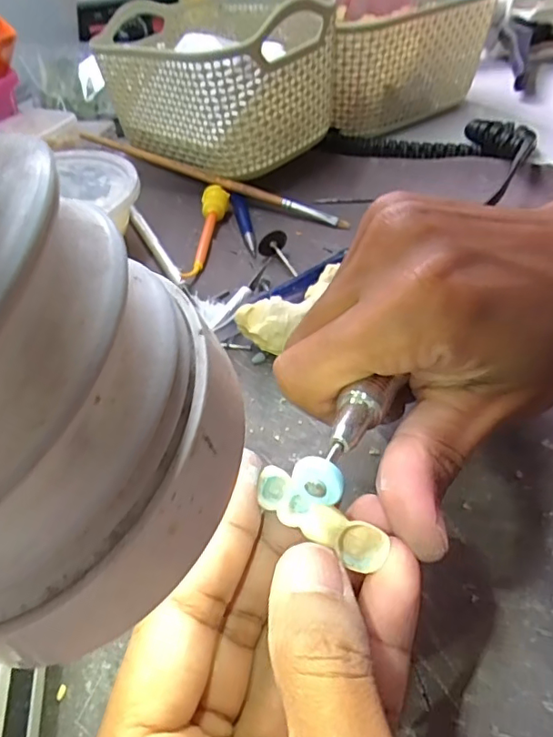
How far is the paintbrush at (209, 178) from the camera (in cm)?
36.6
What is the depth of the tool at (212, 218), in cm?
32.6
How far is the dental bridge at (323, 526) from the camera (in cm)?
13.5
